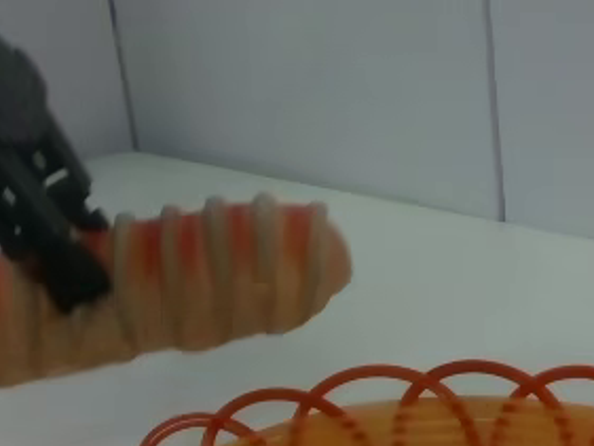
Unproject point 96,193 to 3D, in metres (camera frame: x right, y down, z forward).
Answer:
(-0.140, -0.021, 0.891)

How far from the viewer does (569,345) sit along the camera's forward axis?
521 mm

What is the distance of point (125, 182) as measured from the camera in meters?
0.908

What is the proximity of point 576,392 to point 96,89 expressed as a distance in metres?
0.614

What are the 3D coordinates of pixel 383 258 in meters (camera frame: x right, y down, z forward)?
(0.045, 0.019, 0.664)

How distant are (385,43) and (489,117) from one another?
0.087 metres

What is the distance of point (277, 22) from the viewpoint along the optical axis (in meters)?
0.818

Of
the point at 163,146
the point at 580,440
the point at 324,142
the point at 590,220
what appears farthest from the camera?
the point at 163,146

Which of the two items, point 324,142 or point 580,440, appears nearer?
point 580,440

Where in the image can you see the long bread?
[210, 271]

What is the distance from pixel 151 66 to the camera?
0.966m

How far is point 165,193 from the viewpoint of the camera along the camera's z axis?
0.864 m

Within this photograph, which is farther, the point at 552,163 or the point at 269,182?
the point at 269,182

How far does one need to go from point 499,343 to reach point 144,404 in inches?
5.88

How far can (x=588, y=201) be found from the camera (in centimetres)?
64.3

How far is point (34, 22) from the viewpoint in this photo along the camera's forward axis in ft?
3.177

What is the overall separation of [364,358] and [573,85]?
18.8 centimetres

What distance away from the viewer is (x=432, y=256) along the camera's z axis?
657mm
